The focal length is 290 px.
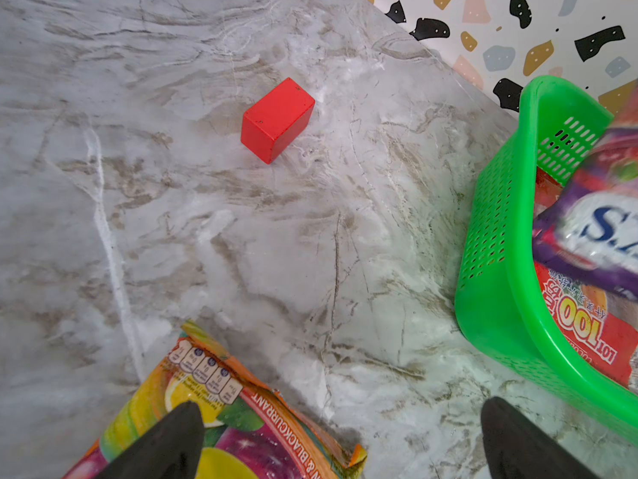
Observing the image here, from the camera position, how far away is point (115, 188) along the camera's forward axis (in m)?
0.195

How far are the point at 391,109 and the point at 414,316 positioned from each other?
0.674 ft

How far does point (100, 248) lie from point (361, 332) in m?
0.172

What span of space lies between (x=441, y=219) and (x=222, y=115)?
212mm

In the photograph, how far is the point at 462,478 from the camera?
190 millimetres

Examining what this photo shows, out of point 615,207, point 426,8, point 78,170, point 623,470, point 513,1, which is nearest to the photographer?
point 615,207

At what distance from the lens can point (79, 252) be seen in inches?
6.94

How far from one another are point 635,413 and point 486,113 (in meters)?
0.334

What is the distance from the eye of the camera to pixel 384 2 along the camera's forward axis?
15.09 inches

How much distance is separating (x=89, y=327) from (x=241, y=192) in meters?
0.116

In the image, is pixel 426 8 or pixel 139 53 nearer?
pixel 139 53

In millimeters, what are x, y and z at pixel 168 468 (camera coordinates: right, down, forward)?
(-40, 57, 79)

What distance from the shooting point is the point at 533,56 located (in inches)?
14.02

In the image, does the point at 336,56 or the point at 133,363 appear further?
the point at 336,56

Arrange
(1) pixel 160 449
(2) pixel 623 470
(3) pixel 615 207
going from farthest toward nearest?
(2) pixel 623 470, (3) pixel 615 207, (1) pixel 160 449

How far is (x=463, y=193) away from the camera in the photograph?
296 millimetres

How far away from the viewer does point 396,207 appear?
261mm

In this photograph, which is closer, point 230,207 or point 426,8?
point 230,207

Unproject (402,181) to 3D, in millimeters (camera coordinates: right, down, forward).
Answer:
(82, -51, 275)

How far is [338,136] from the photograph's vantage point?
271 millimetres

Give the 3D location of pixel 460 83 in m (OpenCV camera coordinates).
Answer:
(0.186, -0.190, 0.370)

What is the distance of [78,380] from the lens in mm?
154

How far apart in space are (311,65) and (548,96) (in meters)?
0.216
